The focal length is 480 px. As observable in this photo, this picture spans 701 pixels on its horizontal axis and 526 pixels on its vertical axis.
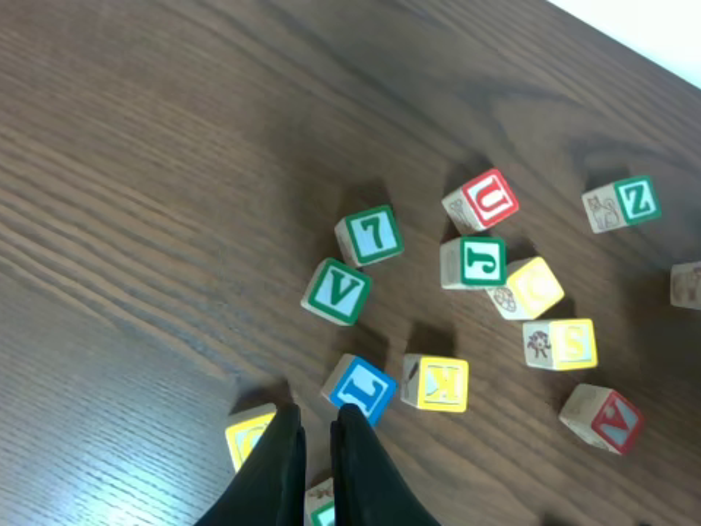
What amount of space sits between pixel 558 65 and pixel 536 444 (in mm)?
272

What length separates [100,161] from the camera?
280mm

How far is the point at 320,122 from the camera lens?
0.32 meters

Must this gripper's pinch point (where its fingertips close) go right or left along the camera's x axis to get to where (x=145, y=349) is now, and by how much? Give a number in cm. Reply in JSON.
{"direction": "left", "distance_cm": 11.4}

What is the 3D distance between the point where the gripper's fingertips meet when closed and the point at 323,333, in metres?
0.20

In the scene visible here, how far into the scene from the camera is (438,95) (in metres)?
0.34

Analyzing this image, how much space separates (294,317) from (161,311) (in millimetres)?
81

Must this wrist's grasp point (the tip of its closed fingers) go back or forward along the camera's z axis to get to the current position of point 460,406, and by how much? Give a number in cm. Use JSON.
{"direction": "forward", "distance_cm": 18.7}

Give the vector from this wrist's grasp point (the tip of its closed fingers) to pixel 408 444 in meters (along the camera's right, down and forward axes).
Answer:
(0.044, 0.081, 0.207)

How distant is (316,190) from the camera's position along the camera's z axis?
309 mm

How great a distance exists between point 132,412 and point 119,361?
31mm

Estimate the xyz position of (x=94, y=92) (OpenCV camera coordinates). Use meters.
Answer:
(-0.161, -0.107, 0.284)

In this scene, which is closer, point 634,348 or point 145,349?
point 145,349

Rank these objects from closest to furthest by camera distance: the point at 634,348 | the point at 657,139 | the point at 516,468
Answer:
the point at 516,468 → the point at 634,348 → the point at 657,139

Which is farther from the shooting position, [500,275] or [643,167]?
[643,167]

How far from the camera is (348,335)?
0.30 metres

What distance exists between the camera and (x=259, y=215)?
29.8cm

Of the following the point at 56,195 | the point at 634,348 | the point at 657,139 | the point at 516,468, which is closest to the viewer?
the point at 56,195

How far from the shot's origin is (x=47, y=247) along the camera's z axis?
26.7 cm

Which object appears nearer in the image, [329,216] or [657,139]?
[329,216]

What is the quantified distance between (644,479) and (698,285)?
0.14 metres

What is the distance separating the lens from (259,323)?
290 mm

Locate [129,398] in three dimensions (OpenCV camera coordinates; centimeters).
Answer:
(-13.0, 7.9, 26.8)

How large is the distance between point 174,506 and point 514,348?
235 millimetres

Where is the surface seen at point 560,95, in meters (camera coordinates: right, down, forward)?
(0.153, -0.123, 0.359)

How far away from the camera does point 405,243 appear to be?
1.044ft

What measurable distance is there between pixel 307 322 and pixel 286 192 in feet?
0.28
